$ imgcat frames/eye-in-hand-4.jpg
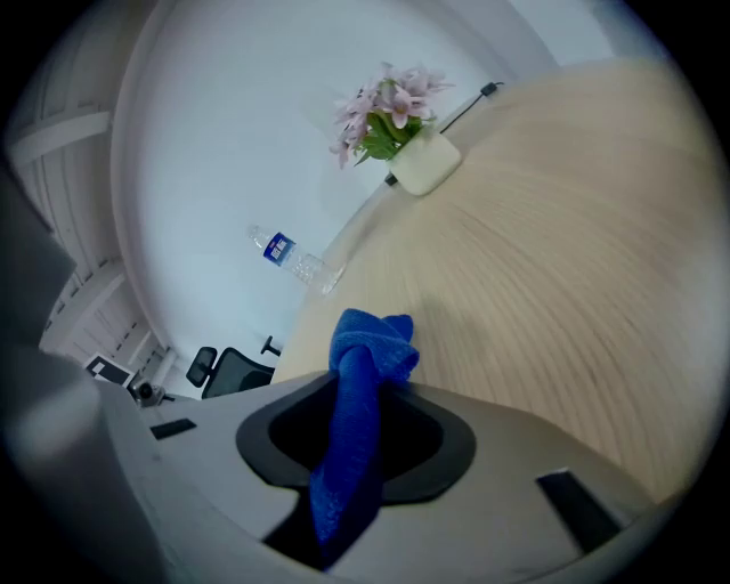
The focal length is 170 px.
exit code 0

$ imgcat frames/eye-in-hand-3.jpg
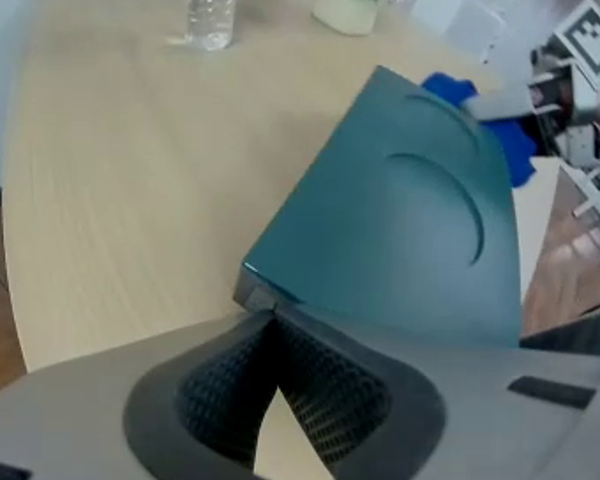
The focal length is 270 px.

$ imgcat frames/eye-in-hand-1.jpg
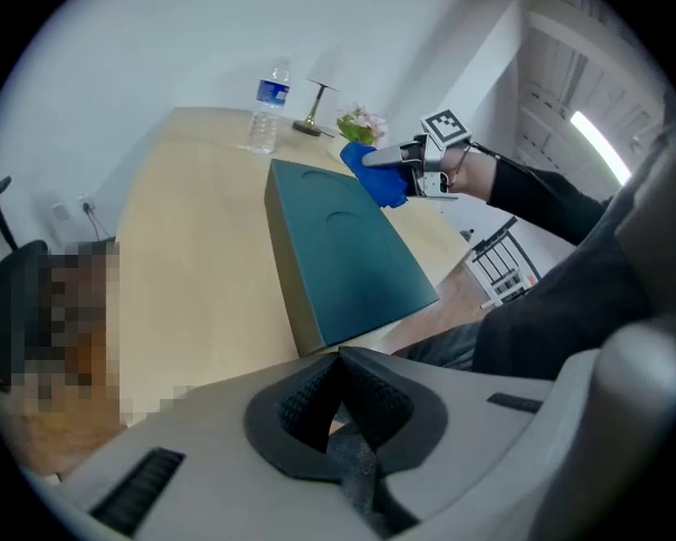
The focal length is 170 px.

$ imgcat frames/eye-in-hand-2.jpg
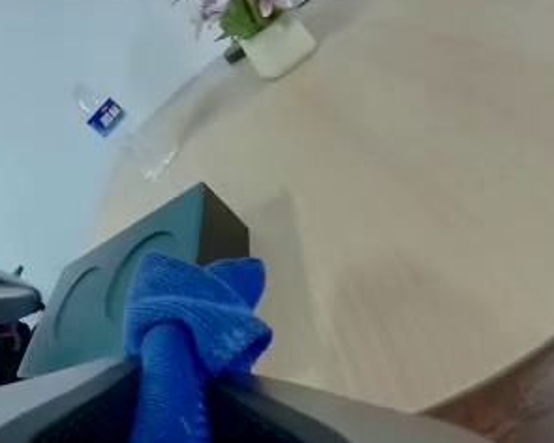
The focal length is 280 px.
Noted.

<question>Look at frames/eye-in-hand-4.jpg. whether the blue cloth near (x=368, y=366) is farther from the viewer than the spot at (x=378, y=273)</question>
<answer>nope</answer>
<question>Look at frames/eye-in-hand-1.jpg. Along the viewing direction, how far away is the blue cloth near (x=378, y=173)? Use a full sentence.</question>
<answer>The picture puts the blue cloth near (x=378, y=173) at a depth of 27.9 centimeters.</answer>
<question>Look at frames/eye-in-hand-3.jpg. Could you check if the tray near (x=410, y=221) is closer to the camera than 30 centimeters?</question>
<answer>yep</answer>
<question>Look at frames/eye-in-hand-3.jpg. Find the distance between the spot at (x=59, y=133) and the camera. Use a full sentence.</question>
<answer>The depth of the spot at (x=59, y=133) is 16.7 centimeters.</answer>
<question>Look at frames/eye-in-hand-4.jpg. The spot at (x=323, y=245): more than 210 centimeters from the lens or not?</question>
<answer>nope</answer>
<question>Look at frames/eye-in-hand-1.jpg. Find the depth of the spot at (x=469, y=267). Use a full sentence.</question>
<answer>The camera sees the spot at (x=469, y=267) at a depth of 298.8 centimeters.</answer>
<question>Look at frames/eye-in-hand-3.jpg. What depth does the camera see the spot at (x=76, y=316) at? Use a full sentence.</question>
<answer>The spot at (x=76, y=316) is at a depth of 13.0 centimeters.</answer>
